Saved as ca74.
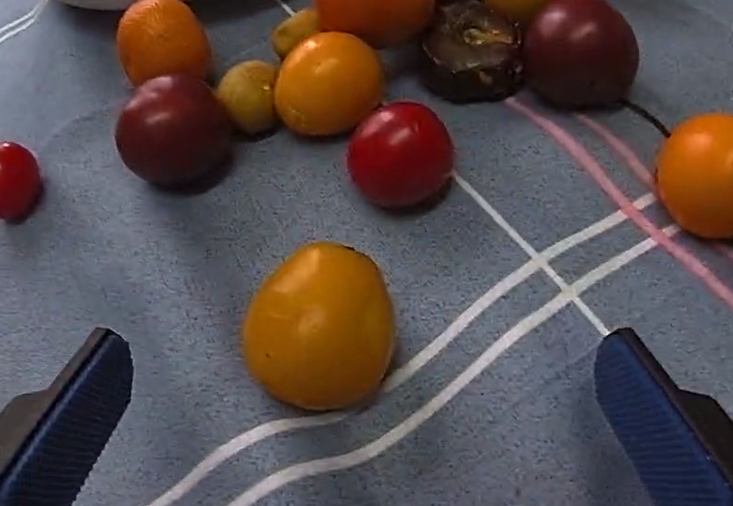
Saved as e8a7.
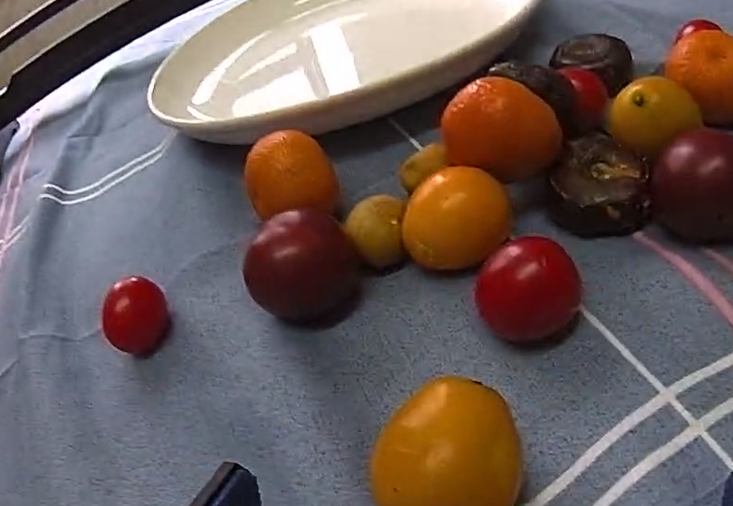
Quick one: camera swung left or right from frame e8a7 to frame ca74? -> Right.
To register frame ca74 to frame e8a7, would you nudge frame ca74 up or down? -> Down.
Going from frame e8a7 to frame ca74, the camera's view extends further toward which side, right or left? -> Right.
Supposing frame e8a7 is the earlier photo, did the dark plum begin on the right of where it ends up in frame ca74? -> Yes.
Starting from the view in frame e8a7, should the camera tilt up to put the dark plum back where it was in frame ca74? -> No.
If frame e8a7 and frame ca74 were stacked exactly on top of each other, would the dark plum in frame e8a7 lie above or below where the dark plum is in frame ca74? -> Below.
